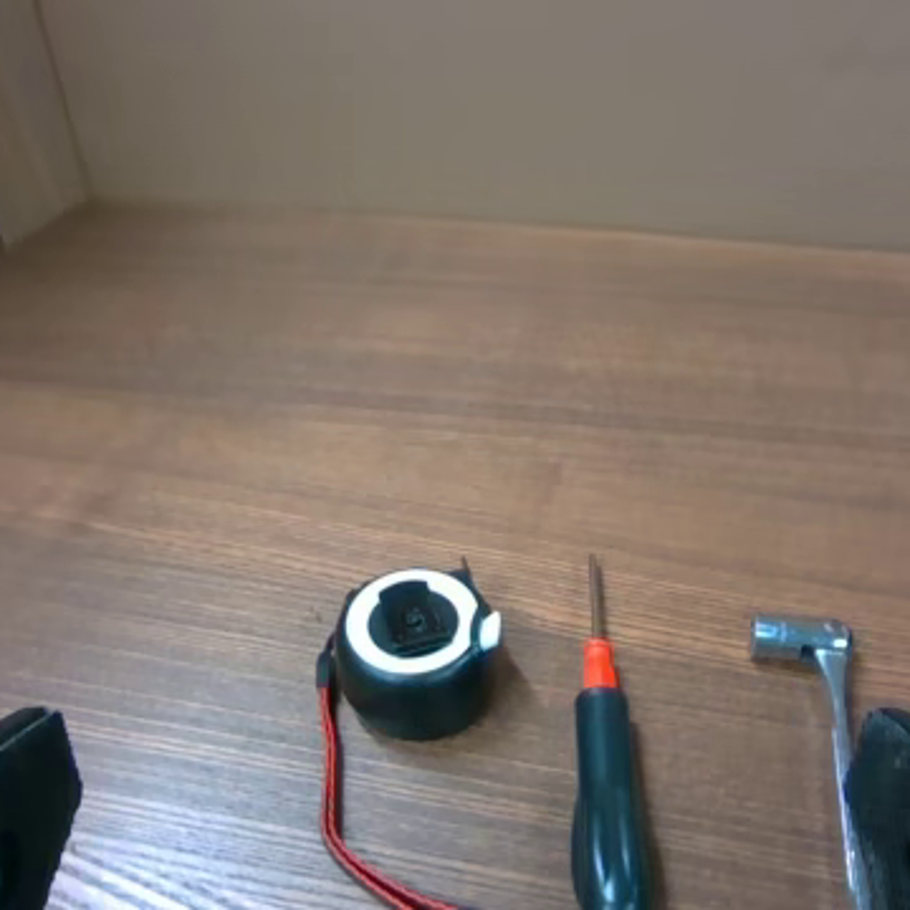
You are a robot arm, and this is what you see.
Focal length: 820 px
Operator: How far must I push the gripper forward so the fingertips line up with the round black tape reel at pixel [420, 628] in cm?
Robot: 15.0cm.
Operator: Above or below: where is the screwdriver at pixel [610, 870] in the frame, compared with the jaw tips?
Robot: Below.
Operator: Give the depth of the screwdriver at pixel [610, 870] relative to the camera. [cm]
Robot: 21.7cm.
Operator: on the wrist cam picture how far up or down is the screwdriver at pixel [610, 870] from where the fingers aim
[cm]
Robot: 12.2cm down.
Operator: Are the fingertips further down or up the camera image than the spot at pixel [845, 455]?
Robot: Down.
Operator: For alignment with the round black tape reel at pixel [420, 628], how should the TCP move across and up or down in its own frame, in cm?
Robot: 1.6cm to the left; 9.9cm down.
